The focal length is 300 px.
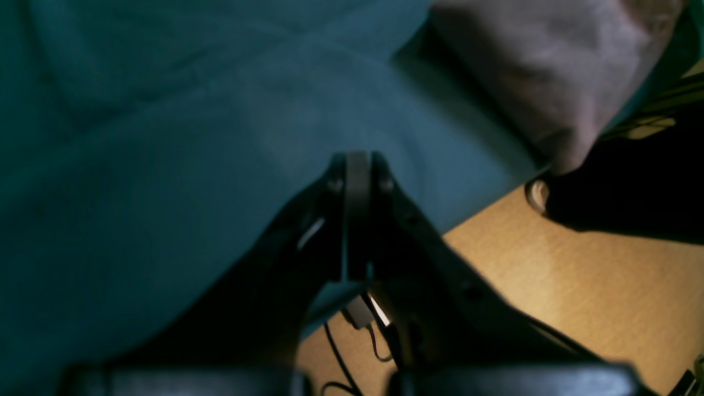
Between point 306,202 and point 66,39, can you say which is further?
point 66,39

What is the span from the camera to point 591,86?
195mm

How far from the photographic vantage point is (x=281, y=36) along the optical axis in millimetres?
191

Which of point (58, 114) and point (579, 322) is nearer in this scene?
point (58, 114)

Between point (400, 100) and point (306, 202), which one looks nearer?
point (306, 202)

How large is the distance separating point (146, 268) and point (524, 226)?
1111 millimetres

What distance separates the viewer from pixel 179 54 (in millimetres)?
181

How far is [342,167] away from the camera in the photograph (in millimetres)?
105

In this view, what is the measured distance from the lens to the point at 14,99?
6.58 inches

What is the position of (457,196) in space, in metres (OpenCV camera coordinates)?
(0.069, -0.004, 0.207)

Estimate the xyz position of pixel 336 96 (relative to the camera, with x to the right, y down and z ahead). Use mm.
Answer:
(-14, -69, 196)

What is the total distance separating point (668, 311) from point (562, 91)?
1.503 metres

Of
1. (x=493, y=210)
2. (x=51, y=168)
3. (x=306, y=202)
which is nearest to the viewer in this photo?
(x=306, y=202)

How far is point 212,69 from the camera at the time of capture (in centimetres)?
18.5

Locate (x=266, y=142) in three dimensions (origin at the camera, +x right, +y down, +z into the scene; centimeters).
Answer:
(-5.8, -3.7, 18.9)

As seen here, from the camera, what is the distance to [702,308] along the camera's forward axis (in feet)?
3.800

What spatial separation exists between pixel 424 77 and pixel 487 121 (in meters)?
0.054

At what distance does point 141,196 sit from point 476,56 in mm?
224

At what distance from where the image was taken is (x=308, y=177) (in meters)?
0.193

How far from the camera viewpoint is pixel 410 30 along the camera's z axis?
0.671ft

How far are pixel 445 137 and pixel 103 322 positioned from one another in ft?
0.797

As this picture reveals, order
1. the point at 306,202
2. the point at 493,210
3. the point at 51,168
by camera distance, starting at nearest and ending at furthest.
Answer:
the point at 306,202 < the point at 51,168 < the point at 493,210

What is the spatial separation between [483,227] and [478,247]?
6.8 centimetres
